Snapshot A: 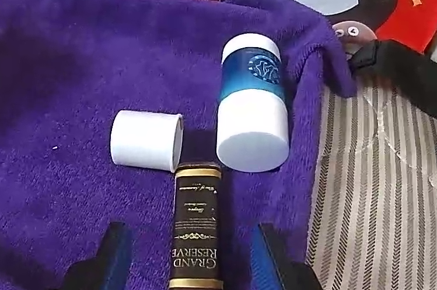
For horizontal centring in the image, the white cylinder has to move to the right.
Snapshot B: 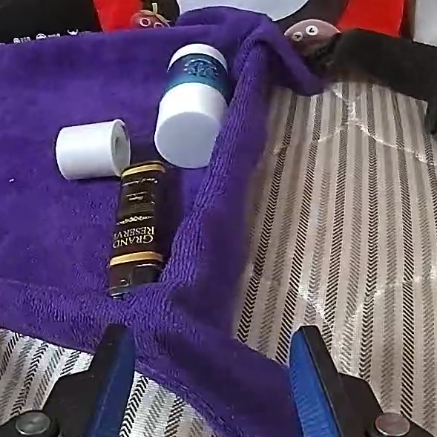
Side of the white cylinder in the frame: left.
